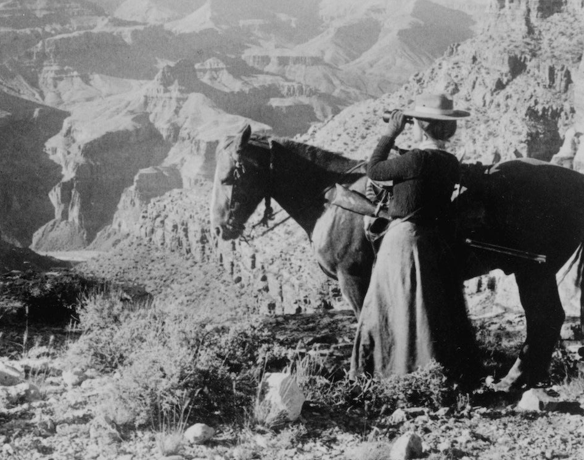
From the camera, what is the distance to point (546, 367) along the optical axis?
19.3 ft

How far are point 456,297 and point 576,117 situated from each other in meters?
47.4

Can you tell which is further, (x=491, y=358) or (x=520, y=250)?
(x=491, y=358)

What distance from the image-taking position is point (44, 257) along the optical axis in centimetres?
6166

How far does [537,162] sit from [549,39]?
59.4 metres

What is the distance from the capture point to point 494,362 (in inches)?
260

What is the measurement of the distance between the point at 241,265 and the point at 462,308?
37.8m

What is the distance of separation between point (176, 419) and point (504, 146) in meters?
38.8

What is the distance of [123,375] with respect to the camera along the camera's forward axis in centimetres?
501

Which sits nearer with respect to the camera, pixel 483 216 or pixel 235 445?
pixel 235 445

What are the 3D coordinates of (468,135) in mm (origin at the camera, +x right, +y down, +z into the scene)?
(12728, -6788, 44852)

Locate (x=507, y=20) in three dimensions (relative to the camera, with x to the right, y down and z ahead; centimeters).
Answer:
(2228, -2165, 6432)

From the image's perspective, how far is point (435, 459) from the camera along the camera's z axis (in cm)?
438

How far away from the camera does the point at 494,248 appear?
18.2 ft

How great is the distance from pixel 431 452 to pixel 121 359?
3107 mm

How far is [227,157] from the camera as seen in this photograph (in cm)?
621

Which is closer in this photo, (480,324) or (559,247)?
(559,247)

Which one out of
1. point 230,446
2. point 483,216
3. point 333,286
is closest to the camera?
point 230,446

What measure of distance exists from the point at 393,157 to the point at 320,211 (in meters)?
1.02

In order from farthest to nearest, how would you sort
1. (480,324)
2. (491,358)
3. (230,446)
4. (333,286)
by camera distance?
(333,286)
(480,324)
(491,358)
(230,446)

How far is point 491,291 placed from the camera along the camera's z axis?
51.1 feet

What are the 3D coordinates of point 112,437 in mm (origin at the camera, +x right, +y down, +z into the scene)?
(-1269, 1465, 4416)

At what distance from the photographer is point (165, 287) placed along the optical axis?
3990cm
